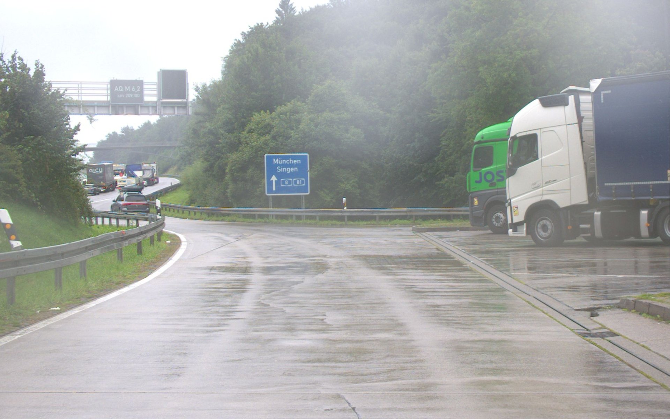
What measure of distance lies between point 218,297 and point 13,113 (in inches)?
760

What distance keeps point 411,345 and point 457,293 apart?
6.01 meters

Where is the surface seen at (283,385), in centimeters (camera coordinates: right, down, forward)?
(-39, 141, 946)

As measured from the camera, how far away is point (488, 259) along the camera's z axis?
27.1 metres

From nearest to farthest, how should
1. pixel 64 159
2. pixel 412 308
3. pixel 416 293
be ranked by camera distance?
pixel 412 308 < pixel 416 293 < pixel 64 159

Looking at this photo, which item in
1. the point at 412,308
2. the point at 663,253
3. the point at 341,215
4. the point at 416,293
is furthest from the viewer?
the point at 341,215

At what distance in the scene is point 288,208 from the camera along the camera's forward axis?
2833 inches

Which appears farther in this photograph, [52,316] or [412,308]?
[412,308]

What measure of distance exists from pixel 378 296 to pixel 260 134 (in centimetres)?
5668

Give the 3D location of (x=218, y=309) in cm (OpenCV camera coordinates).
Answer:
(-147, 133, 1542)

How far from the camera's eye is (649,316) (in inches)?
553

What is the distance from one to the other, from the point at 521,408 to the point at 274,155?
5829 cm

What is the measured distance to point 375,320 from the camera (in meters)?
14.4

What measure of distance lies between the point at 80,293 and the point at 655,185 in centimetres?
1561

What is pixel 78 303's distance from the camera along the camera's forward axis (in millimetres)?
16224

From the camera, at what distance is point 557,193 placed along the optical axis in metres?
29.9

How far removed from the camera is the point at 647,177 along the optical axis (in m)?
28.0

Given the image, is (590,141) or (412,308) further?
(590,141)

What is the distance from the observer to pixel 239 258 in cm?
2684

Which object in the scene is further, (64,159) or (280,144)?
(280,144)

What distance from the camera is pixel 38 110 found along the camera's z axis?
36.0 meters

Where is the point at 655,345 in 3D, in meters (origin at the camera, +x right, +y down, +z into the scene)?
(3.23, 1.39, 11.96)

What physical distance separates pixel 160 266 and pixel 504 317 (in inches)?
443
